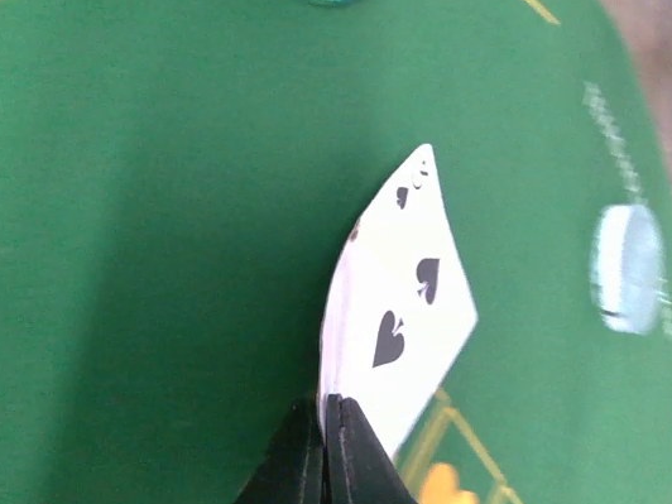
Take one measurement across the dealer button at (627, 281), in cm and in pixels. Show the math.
Physical span ≈ 5.8 cm
Edge pixels: (627, 205), (627, 332)
Span in the image = 332 − 205 = 127 px
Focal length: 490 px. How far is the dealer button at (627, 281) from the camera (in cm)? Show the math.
Distance from the camera = focal length × physical span / span in the image = 490 × 5.8 / 127 = 22.4 cm
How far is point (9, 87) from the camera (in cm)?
7.5
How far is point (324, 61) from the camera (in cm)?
11.6
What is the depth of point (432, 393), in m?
0.141
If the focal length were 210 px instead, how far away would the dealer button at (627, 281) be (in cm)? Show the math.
Distance from the camera = focal length × physical span / span in the image = 210 × 5.8 / 127 = 9.6 cm
